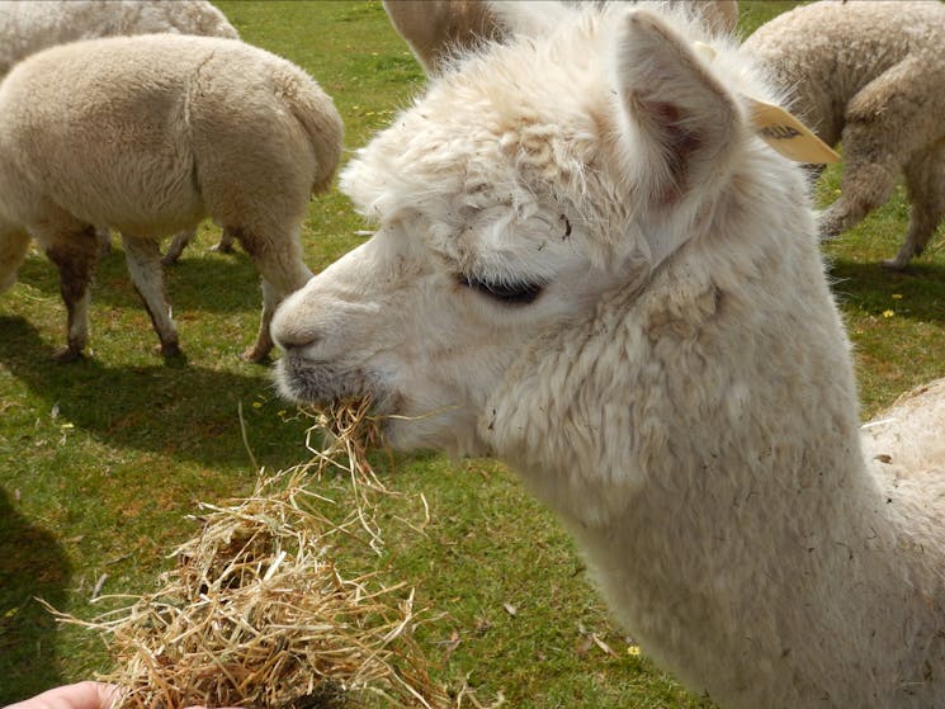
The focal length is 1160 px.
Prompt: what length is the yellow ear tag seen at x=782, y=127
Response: Roughly 95 mm

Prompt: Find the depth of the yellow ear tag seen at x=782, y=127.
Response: Roughly 620 mm

